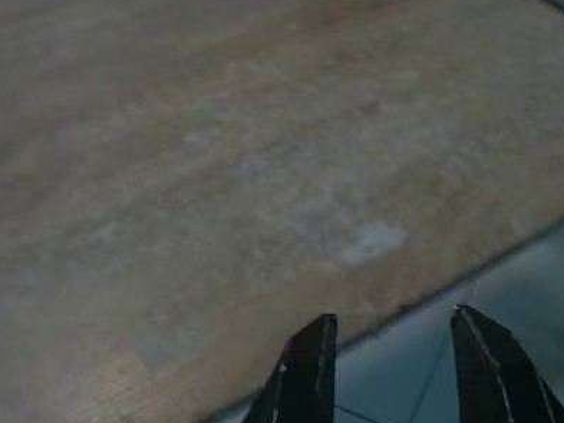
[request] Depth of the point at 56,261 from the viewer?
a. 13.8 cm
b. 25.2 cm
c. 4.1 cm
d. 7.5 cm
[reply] b.
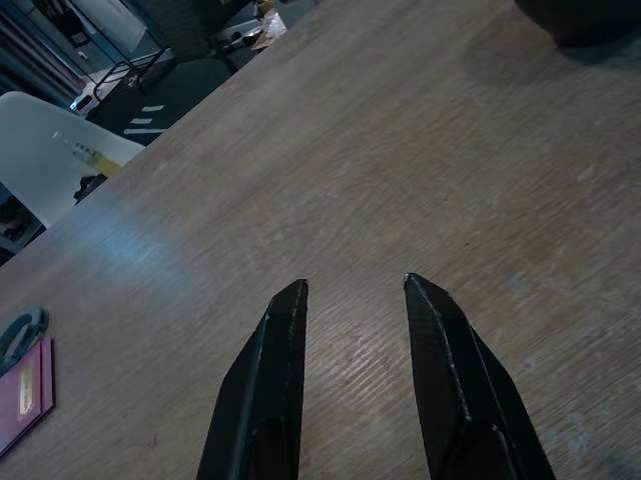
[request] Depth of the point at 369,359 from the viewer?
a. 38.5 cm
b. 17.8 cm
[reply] b.
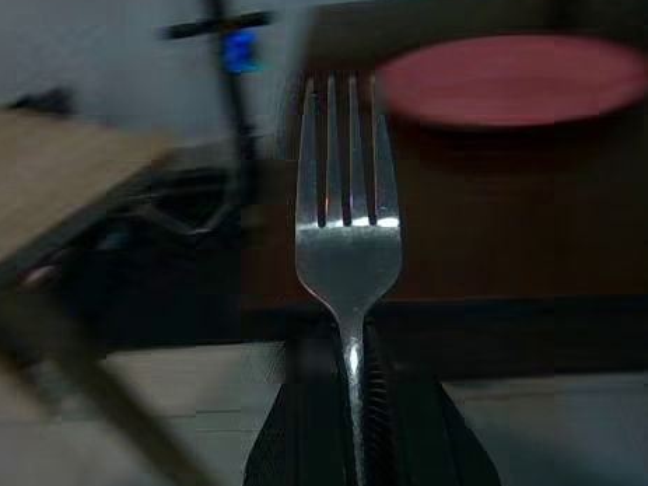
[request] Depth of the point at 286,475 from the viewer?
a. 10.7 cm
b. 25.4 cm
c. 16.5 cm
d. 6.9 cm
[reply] d.
